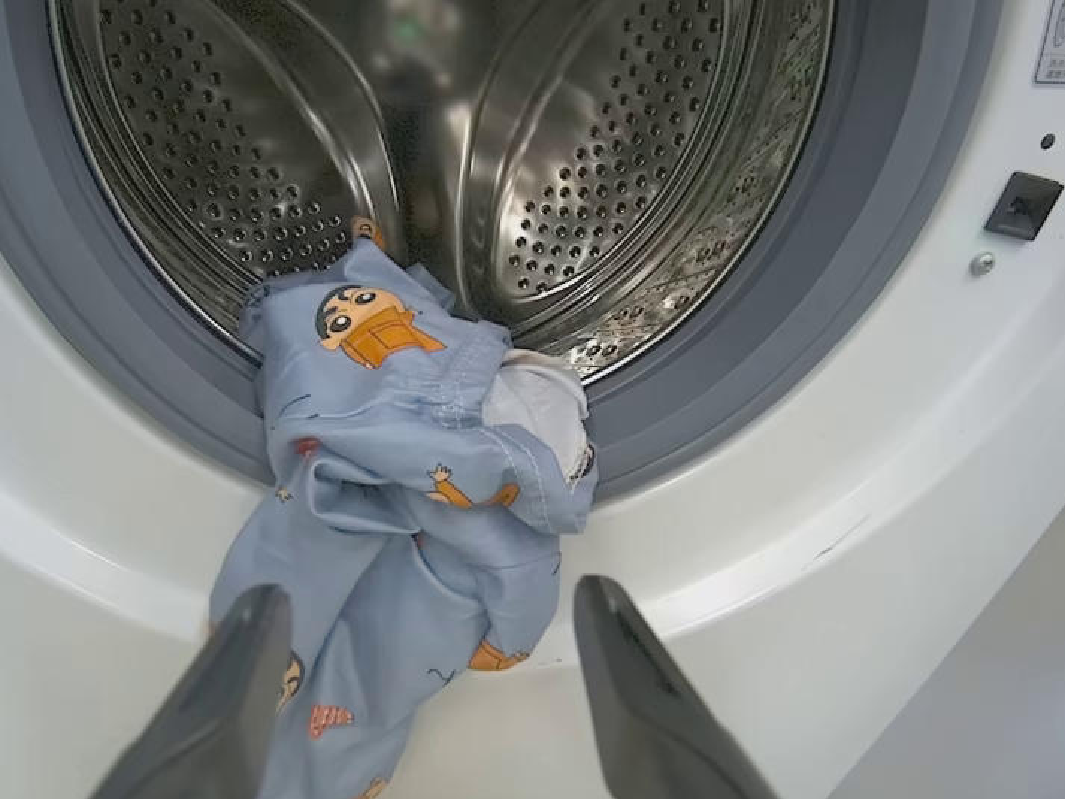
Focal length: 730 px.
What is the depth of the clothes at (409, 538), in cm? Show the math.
Physical size ≈ 11.6 cm
Endpoints: (247, 520), (560, 555)
Apparent size = √((560 - 247)² + (555 - 520)²) = 315 px
Distance = focal length · physical size / apparent size = 730 · 11.6 / 315 = 26.9 cm
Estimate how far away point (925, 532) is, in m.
0.326
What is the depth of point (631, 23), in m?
0.521
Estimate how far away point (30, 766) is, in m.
0.364
